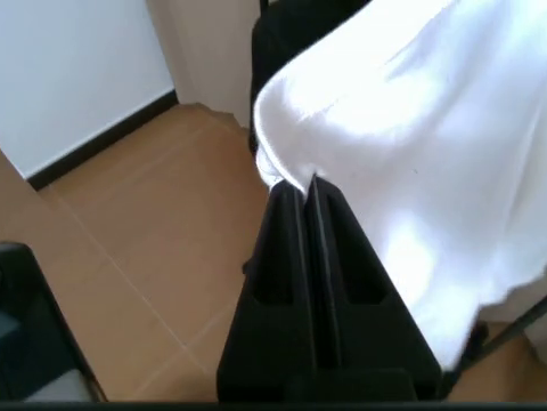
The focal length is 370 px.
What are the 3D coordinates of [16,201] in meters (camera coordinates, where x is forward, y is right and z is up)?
(1.695, -1.187, 0.018)

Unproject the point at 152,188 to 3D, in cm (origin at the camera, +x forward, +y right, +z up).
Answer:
(169.2, -55.6, 7.6)

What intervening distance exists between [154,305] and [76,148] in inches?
33.01

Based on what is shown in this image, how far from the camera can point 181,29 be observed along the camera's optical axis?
1500mm

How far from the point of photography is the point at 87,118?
163.2 cm

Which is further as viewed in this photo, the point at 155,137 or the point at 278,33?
the point at 155,137

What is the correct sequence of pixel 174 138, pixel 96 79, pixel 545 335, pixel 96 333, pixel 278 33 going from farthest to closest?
pixel 174 138 → pixel 96 79 → pixel 96 333 → pixel 545 335 → pixel 278 33

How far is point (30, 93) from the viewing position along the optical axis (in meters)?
1.406

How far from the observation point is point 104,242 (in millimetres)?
1518

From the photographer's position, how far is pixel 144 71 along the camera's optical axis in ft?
5.556

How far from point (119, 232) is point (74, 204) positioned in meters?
0.287

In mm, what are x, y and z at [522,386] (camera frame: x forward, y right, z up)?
(1118, 768, -558)

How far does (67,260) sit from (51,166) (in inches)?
17.93

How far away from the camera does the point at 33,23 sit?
4.207ft

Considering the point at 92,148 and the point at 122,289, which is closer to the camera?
the point at 122,289

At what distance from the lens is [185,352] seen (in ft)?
4.047

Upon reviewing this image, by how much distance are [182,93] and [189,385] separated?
135.2cm

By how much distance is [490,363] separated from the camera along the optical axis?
3.801 ft

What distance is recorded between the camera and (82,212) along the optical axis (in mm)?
1619

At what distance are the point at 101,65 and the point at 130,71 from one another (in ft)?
0.424

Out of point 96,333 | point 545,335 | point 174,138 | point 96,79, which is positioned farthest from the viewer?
point 174,138

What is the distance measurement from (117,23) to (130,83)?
27.2 cm

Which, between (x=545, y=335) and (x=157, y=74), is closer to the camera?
(x=545, y=335)
